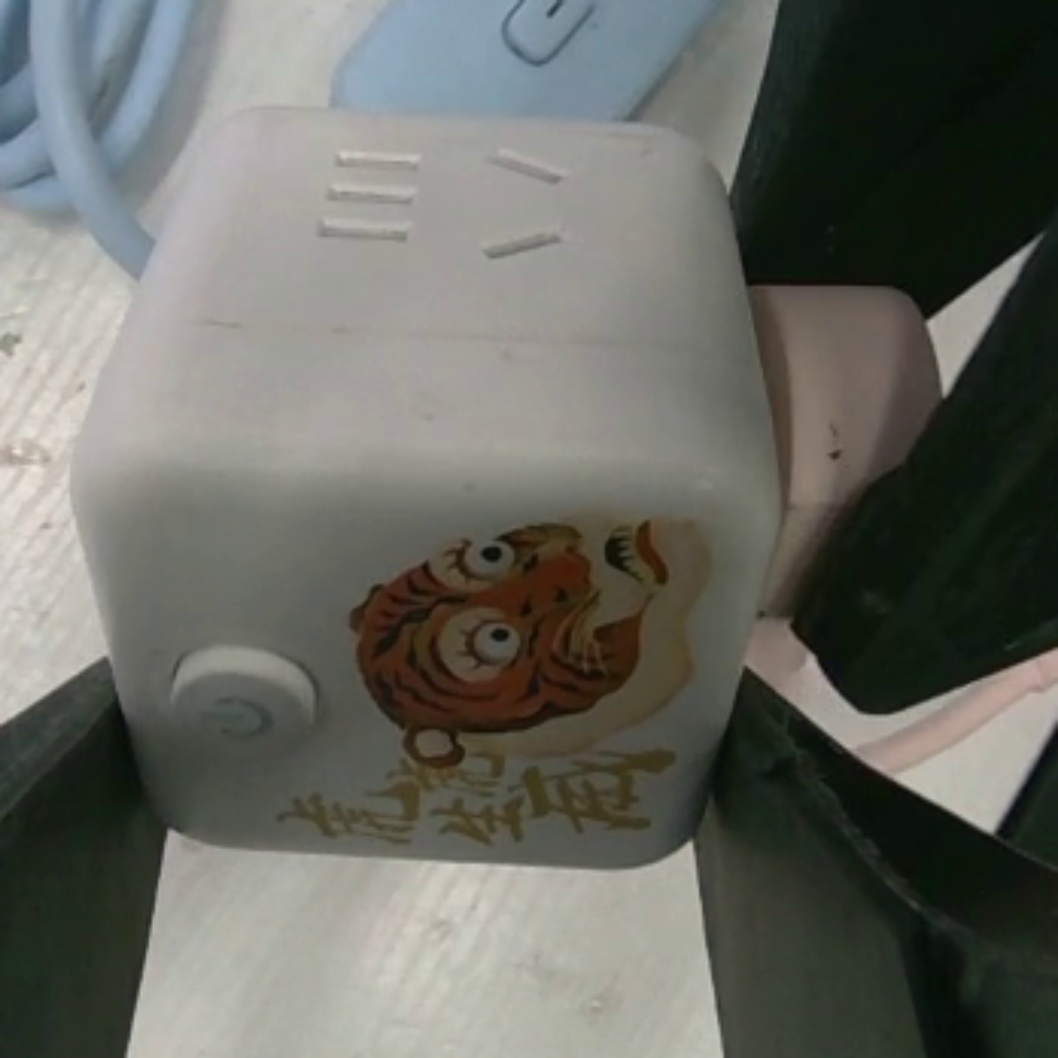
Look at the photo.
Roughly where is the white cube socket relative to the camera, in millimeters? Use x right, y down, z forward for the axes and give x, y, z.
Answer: (-3, -3, 101)
